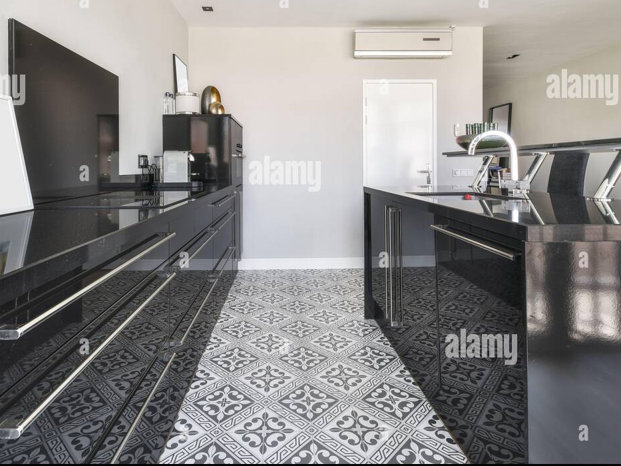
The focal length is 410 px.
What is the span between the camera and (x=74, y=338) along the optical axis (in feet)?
2.61

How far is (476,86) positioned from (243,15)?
9.35 ft

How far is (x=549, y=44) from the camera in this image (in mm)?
5653

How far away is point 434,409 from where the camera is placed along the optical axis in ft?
6.24

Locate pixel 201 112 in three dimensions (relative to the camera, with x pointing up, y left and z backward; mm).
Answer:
(1319, 1203, -4333)

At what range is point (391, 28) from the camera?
4.53 metres

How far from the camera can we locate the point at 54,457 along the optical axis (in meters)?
0.73

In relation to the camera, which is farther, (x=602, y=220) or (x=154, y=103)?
(x=154, y=103)

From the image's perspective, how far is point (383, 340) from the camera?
106 inches

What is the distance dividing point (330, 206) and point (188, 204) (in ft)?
10.5

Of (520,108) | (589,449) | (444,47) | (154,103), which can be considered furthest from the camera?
(520,108)

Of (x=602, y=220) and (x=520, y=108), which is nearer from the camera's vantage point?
(x=602, y=220)

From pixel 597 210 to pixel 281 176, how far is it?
3687 mm

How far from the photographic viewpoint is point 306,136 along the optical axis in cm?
477

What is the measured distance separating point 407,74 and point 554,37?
220 centimetres

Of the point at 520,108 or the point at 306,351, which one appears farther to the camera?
the point at 520,108

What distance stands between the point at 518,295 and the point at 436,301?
0.64 m

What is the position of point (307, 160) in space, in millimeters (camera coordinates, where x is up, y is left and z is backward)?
(862, 43, -4799)

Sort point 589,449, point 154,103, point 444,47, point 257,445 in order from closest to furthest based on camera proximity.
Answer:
point 589,449
point 257,445
point 154,103
point 444,47

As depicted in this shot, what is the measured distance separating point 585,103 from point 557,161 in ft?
11.6

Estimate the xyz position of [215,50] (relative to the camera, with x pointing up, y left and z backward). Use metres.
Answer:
(2.14, 1.11, -4.60)

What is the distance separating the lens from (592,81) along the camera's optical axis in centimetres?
627

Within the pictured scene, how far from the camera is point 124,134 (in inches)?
110
